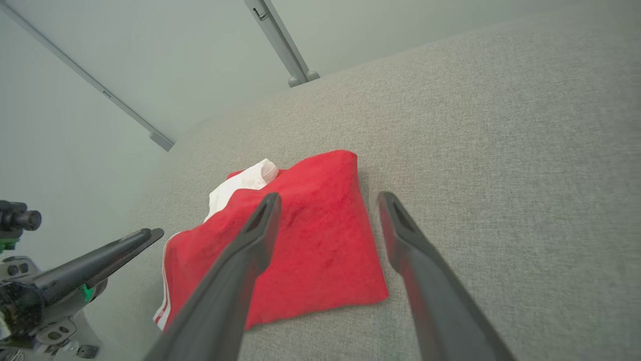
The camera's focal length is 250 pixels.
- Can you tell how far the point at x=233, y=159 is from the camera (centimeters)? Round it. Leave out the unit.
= 38
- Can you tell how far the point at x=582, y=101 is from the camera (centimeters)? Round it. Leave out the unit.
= 18
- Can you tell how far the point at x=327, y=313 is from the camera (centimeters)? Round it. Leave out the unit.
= 19
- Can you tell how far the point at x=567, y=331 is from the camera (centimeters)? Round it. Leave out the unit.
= 12
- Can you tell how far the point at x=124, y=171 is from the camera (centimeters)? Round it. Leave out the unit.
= 115
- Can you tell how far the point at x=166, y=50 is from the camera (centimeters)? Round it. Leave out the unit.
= 82
